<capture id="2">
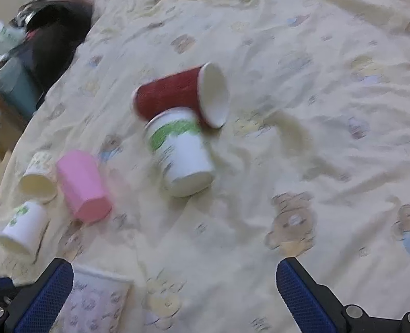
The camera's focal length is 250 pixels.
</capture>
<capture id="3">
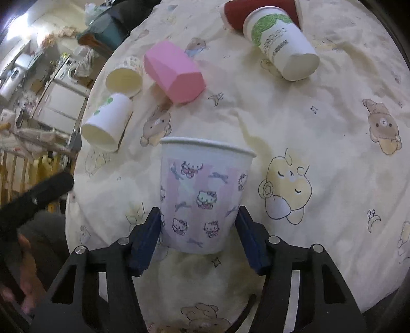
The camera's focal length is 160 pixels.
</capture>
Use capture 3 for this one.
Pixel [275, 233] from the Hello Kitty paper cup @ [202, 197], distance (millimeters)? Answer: 68 mm
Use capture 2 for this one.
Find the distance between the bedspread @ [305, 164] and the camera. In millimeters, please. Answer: I'd say 259 mm.
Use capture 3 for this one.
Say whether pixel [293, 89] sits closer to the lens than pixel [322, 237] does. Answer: no
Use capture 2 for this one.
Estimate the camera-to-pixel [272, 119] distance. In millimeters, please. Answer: 311 mm or so.
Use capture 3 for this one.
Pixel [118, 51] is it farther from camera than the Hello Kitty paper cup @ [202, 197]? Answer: yes
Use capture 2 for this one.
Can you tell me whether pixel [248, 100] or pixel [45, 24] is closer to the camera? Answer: Pretty sure it's pixel [248, 100].
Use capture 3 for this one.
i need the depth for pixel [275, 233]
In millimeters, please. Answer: Depth: 102 mm.
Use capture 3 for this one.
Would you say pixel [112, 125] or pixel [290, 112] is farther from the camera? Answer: Pixel [112, 125] is the farther one.
